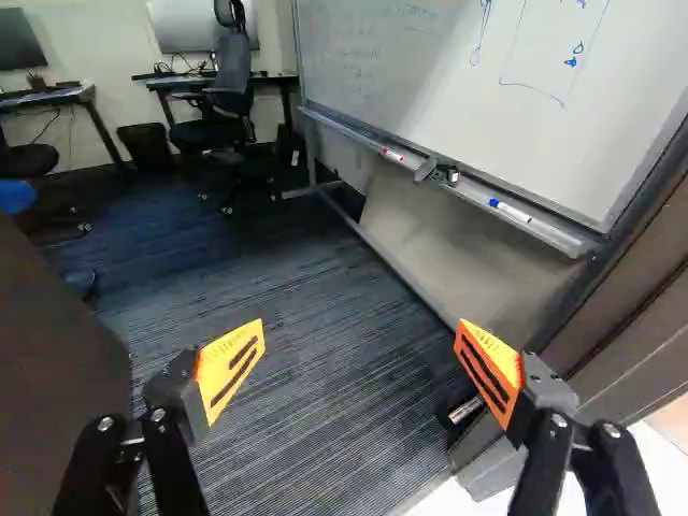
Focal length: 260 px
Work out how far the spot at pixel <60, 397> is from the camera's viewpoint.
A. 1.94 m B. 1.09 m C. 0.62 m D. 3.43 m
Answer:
C.
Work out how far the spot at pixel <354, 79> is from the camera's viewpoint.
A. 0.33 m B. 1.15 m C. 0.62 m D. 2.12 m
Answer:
B.
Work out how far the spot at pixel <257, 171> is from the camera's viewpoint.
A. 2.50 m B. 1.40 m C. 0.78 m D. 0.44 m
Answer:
A.
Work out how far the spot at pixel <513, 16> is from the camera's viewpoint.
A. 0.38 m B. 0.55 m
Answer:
B.
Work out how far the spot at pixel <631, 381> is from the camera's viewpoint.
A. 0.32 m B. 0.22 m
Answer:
A.
